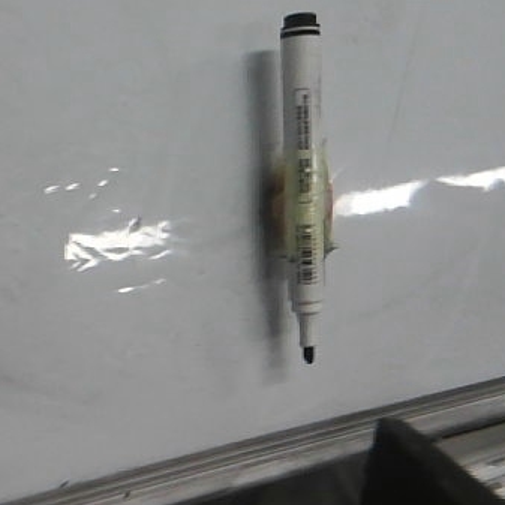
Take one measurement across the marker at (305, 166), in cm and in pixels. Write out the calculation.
Physical size ≈ 13.5 cm
Edges: (301, 12), (311, 361)
Size in pixels = √((311 − 301)² + (361 − 12)²) = 349 px
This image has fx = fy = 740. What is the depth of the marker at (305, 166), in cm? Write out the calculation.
Distance from the camera = focal length × physical size / size in pixels = 740 × 13.5 / 349 = 28.6 cm
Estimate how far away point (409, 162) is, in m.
0.32
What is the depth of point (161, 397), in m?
0.28
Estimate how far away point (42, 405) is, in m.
0.27
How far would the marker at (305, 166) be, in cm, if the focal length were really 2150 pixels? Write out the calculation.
Distance from the camera = focal length × physical size / size in pixels = 2150 × 13.5 / 349 = 83.2 cm
